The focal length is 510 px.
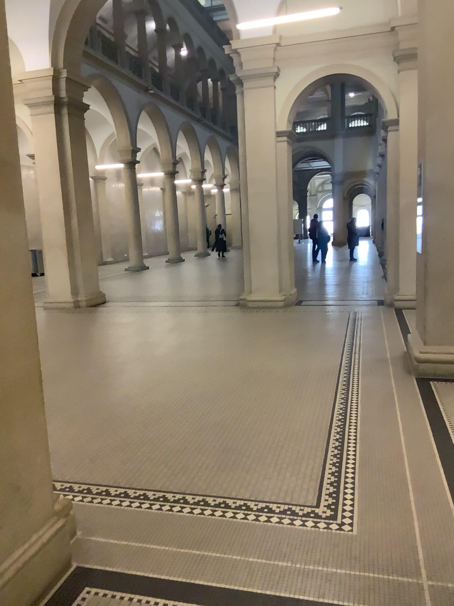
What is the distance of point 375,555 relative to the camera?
2.37 metres

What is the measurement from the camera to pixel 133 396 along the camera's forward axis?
467 centimetres

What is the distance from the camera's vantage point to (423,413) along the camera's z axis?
398 cm

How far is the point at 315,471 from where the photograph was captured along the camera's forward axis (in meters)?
3.19

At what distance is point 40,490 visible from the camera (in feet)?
7.33

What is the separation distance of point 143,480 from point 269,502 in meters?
0.83

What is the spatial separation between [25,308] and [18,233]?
0.31m

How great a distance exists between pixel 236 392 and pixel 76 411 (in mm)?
1429

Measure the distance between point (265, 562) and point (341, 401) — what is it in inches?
84.7

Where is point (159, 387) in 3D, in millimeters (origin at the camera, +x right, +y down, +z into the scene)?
(-647, 812, 4896)

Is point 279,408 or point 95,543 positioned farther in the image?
point 279,408

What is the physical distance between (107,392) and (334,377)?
2192 mm

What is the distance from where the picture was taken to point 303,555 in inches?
94.3

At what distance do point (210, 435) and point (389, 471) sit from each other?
131cm

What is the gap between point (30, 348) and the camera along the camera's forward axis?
2.12 meters

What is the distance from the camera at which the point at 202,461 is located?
339 cm

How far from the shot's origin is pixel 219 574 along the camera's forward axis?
7.52ft

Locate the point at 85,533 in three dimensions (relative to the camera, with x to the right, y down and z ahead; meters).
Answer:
(-0.73, 1.19, 2.63)

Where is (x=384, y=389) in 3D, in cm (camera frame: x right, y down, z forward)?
(141, 77, 454)
